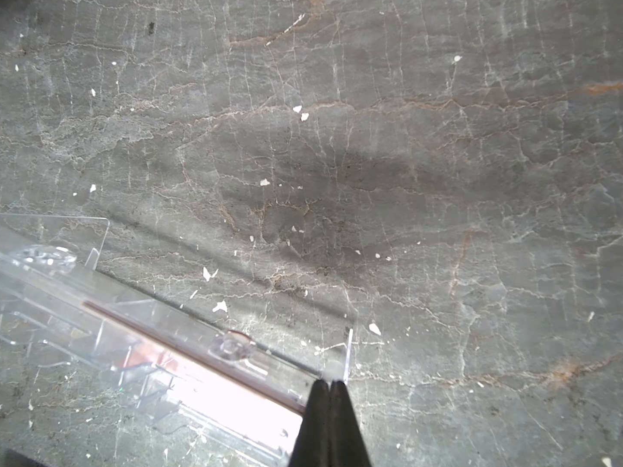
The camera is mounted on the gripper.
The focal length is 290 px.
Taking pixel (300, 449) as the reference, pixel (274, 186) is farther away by 14cm.
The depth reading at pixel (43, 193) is 24cm.
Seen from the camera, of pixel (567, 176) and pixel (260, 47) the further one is pixel (260, 47).
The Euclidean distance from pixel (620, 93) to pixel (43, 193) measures 41cm.
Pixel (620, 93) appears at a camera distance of 17cm.
